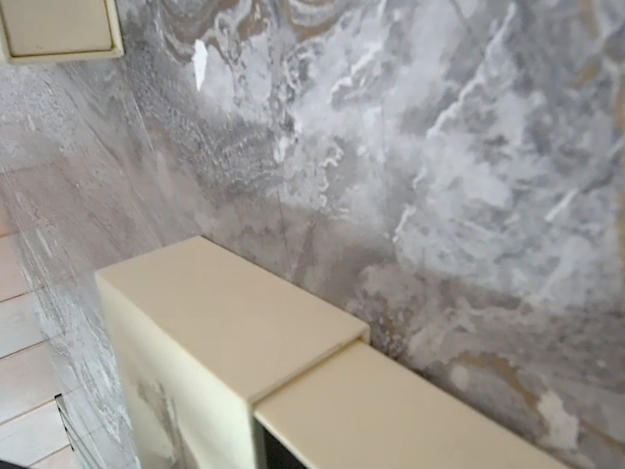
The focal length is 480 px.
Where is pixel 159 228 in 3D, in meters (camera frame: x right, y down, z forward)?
(-0.061, -0.002, 0.192)

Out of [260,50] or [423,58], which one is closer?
[423,58]

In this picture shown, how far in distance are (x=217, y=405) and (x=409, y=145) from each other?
6.3 cm

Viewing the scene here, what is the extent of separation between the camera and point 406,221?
9.3 cm

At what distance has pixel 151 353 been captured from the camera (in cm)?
12.3

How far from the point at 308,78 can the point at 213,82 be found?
0.040 m

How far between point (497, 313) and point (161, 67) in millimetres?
124

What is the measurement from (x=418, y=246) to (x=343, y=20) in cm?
4.3

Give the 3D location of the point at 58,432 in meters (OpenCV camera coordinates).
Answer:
(-0.339, 0.248, 0.639)

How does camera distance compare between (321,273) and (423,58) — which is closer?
(423,58)

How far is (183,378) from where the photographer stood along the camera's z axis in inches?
4.33

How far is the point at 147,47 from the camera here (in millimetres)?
157

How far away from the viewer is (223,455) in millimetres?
103

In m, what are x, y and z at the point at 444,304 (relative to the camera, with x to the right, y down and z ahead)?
(0.026, 0.013, 0.091)

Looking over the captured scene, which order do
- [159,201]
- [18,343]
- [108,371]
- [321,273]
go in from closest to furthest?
[321,273]
[159,201]
[108,371]
[18,343]

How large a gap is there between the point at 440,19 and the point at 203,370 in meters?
0.077

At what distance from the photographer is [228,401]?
0.095m

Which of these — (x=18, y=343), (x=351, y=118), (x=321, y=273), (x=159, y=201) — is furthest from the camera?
(x=18, y=343)

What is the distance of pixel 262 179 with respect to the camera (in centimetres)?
12.8

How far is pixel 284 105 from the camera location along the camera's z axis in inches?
4.43

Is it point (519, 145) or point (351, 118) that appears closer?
point (519, 145)

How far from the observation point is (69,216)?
11.65 inches

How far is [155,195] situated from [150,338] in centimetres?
7.9
